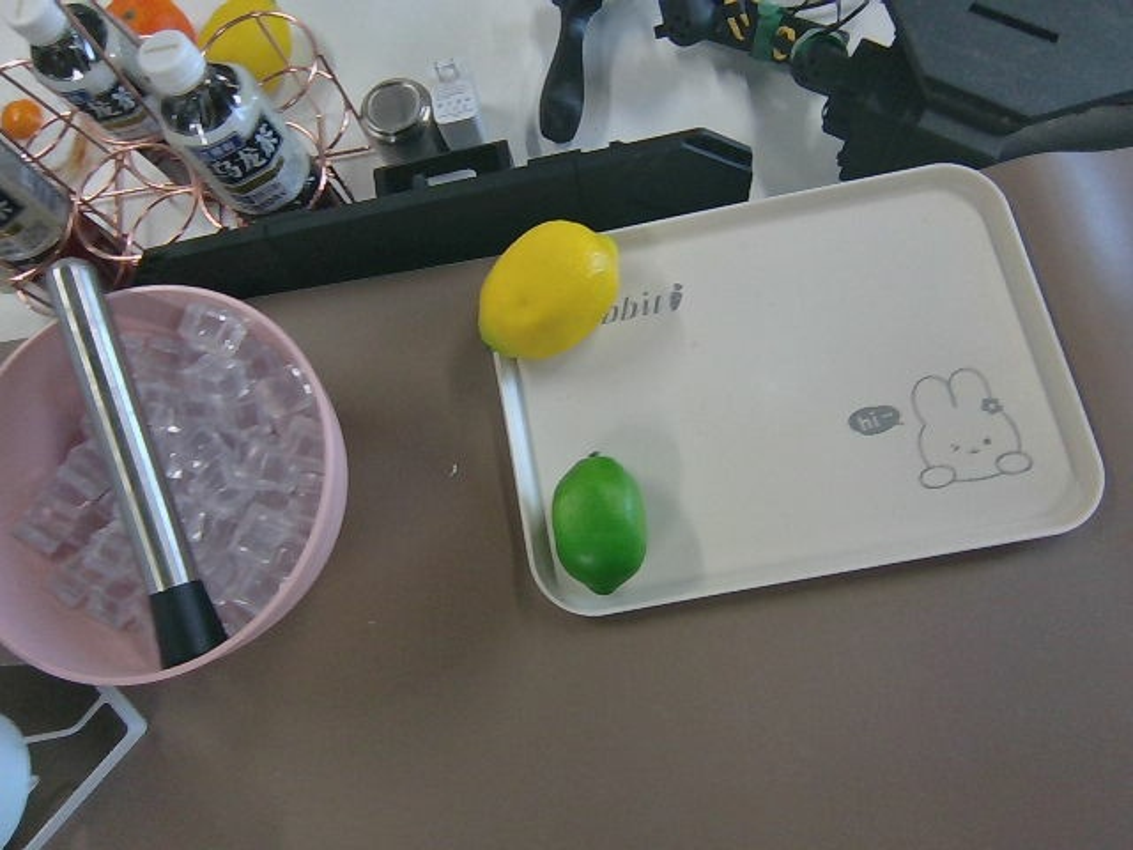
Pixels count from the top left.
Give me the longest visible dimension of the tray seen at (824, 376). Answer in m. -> 0.307 metres
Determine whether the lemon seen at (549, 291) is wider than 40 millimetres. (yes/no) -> yes
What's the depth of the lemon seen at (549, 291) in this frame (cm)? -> 43.9 centimetres
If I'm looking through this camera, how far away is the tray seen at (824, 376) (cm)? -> 46.8 centimetres
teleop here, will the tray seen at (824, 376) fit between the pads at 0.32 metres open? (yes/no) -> yes
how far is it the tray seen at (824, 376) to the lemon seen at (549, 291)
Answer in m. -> 0.164 metres
